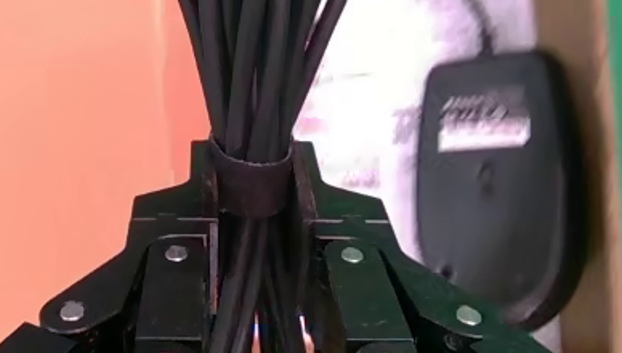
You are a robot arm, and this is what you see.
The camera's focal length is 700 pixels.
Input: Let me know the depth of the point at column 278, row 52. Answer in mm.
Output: 138 millimeters
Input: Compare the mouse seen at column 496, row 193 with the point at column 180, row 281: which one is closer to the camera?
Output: The point at column 180, row 281
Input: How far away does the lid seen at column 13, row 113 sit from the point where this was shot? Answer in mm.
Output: 406 millimeters
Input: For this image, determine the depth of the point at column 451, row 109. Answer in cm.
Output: 28.1 centimeters
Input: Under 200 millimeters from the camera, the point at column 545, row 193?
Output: No
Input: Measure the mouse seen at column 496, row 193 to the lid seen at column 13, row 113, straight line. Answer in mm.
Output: 287 millimeters
